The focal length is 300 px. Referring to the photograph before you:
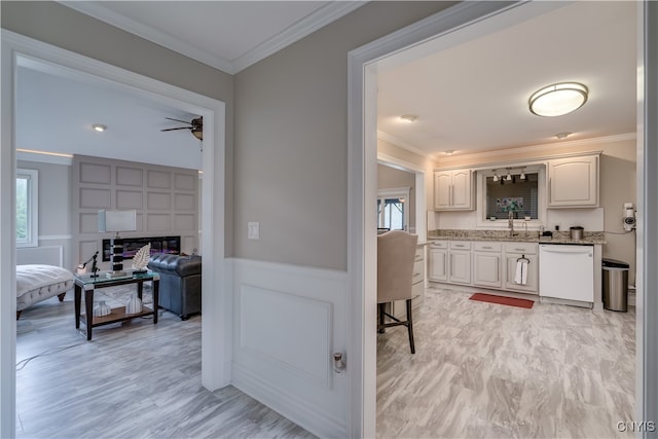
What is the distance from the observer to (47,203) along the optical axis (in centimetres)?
555

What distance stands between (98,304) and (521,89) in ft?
16.9

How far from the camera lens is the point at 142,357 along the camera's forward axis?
109 inches

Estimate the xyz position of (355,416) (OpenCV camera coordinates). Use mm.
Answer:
(141, 1061, 1625)

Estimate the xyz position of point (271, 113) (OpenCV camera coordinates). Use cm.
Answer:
(-40, -75, 213)

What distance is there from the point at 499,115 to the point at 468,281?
292 cm

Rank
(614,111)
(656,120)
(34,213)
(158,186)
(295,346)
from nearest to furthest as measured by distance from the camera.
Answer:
(656,120)
(295,346)
(614,111)
(34,213)
(158,186)

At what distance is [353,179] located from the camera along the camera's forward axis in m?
1.66

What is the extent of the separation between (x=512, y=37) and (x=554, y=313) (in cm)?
375

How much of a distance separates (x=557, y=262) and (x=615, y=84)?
2.64 metres

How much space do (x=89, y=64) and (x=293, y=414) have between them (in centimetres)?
240

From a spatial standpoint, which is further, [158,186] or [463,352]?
[158,186]

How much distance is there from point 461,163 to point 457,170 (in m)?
0.23

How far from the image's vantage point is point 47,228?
5551mm

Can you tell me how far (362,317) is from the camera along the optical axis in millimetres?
1620

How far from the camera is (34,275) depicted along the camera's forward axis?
150 inches

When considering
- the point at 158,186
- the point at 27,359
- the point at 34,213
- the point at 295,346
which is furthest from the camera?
the point at 158,186

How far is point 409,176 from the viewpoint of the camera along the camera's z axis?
6.88m

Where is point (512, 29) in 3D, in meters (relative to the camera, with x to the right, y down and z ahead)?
(1.23, -1.27, 2.02)

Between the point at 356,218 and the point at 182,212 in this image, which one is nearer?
the point at 356,218

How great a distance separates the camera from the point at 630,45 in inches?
86.1

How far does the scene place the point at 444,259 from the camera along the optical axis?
5613mm
